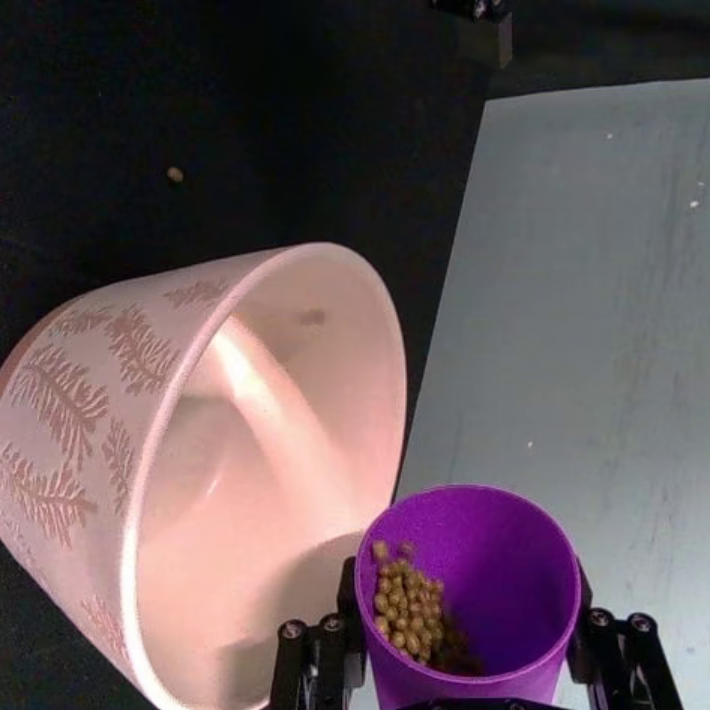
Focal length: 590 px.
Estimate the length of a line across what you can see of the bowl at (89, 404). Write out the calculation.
Physical size ≈ 11.6 cm
Edge pixels: (70, 619), (346, 250)
Size in the image = √((346 − 70)² + (619 − 250)²) = 461 px
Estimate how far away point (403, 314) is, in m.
0.409
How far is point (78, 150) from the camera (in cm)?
17.3
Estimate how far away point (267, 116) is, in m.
0.248
